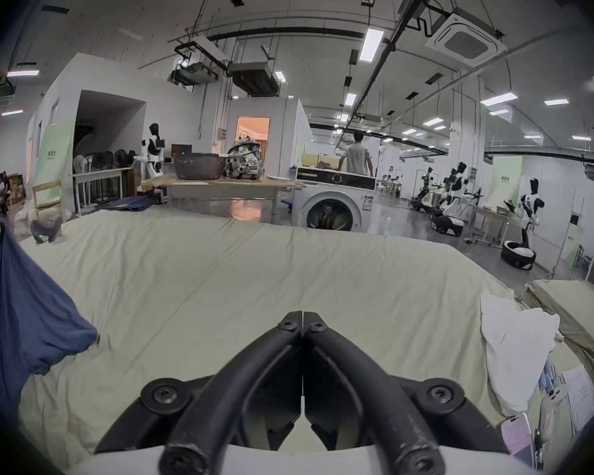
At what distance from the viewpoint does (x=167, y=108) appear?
3908 millimetres

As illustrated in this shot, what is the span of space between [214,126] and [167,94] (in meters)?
1.828

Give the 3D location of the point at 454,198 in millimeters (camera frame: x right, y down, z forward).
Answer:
(3271, -766, 3221)

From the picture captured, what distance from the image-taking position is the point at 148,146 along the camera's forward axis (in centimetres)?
273.3

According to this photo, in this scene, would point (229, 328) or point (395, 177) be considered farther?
point (395, 177)

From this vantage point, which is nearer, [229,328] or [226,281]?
[229,328]

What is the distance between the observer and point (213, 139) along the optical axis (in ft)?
17.538

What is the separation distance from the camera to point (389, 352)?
298mm

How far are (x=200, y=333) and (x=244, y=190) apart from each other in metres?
1.017

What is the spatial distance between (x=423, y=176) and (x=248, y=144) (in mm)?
6418

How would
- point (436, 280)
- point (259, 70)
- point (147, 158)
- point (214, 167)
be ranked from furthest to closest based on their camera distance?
point (259, 70), point (147, 158), point (214, 167), point (436, 280)

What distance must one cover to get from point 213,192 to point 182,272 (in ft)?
2.509

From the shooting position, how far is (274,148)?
5.940 m

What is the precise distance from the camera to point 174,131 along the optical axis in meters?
4.395

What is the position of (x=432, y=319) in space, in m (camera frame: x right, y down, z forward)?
(0.313, 0.195, 0.368)

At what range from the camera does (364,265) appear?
0.607 m

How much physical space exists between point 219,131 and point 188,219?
5979 millimetres

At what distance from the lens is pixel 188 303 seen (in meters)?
0.368

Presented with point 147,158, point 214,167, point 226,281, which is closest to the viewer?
point 226,281

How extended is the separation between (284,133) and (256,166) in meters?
5.328

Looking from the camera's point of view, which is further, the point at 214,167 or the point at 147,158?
the point at 147,158

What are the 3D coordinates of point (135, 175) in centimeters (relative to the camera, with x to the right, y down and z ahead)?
(-386.1, -140.4, 354.9)

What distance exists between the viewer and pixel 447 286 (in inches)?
19.40
